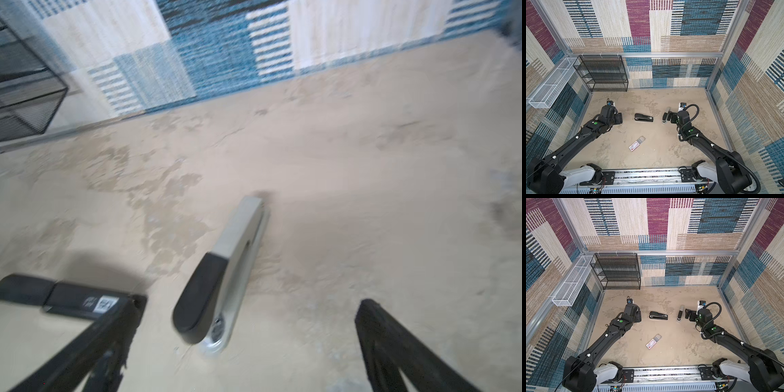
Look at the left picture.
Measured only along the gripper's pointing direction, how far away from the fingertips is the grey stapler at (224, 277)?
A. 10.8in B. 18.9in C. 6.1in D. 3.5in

D. 3.5in

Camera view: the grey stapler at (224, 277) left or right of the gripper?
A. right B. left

B. left

